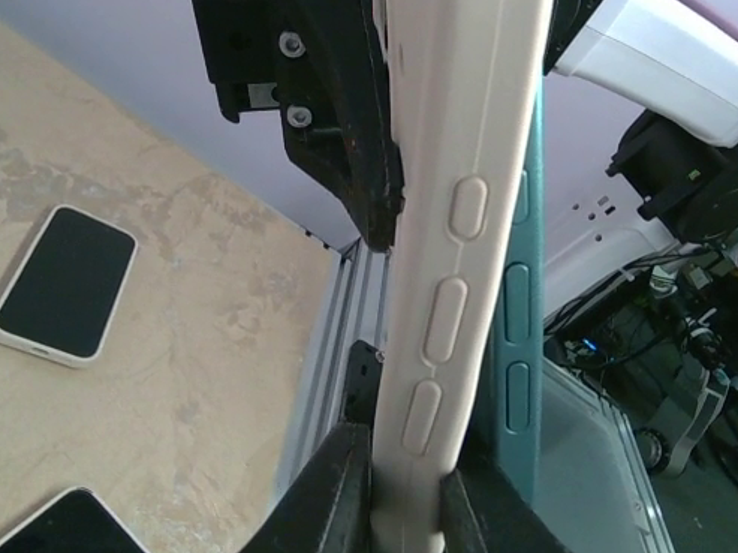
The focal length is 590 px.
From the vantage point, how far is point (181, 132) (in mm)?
764

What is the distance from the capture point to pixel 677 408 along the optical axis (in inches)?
70.78

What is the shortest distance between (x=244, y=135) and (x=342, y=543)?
0.748m

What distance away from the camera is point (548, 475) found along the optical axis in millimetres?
758

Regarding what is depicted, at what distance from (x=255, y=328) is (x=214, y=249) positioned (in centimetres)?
10.1

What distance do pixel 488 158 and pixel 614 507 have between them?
0.890 metres

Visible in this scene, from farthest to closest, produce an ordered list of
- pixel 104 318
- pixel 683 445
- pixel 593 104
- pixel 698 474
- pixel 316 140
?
1. pixel 698 474
2. pixel 683 445
3. pixel 593 104
4. pixel 104 318
5. pixel 316 140

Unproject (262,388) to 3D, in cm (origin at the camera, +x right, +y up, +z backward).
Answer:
(-9.6, -10.2, -54.3)

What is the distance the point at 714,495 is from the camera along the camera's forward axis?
3138 mm

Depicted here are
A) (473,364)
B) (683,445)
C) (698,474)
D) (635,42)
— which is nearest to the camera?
(473,364)

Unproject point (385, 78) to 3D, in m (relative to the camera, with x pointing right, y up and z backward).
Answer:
(0.003, 0.039, -0.114)

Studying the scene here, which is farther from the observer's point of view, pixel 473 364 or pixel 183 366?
pixel 183 366

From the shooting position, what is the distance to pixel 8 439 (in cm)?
38.0

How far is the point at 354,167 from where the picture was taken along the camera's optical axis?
11.7 centimetres

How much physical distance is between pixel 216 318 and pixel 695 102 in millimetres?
432

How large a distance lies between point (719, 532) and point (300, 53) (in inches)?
137.95

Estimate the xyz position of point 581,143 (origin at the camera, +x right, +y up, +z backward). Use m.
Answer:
(0.272, 0.171, -0.729)

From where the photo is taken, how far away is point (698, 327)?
4.987 feet

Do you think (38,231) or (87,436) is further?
(38,231)

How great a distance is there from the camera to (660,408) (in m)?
1.872

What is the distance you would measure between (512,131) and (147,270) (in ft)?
1.758

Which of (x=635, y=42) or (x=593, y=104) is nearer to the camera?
(x=635, y=42)

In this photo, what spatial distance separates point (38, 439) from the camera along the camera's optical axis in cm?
39.1
